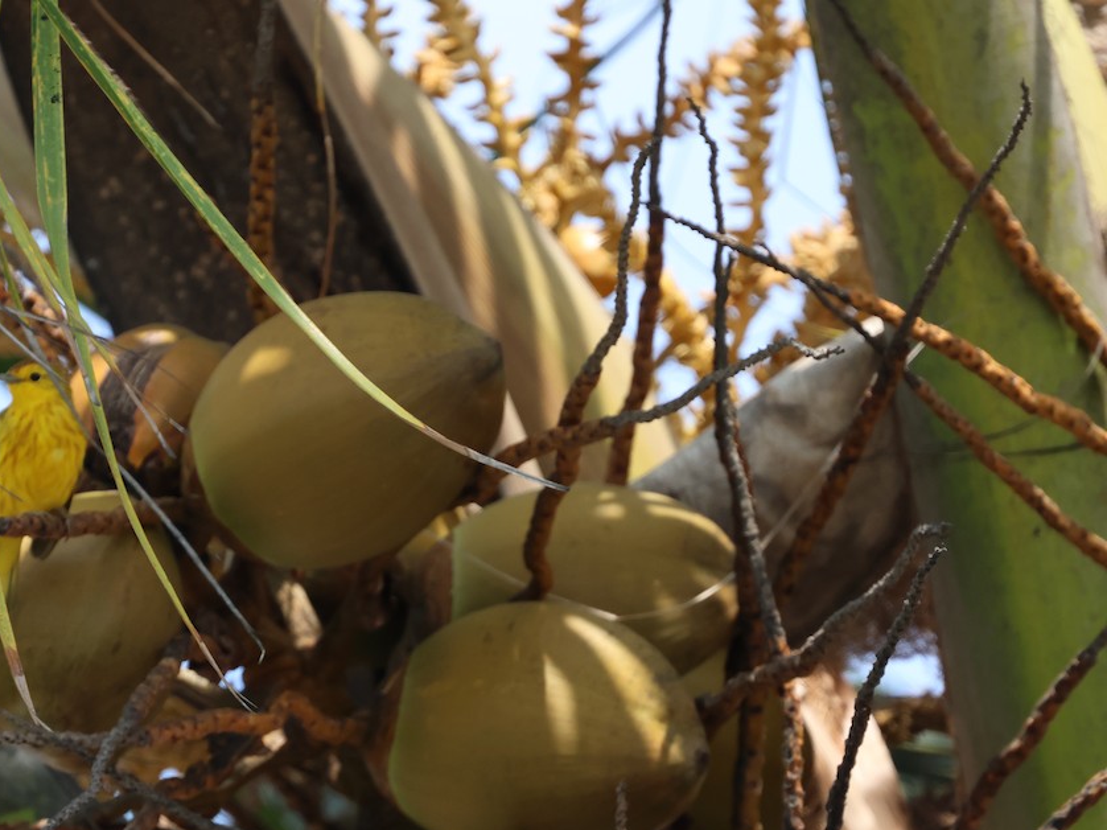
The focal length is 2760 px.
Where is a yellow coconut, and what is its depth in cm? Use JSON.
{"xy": [543, 731], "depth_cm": 190.1}
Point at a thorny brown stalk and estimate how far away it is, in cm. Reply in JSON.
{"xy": [745, 563], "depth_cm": 200.8}
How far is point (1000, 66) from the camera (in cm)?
222.5
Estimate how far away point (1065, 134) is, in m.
2.217
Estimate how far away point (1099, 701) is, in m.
2.046
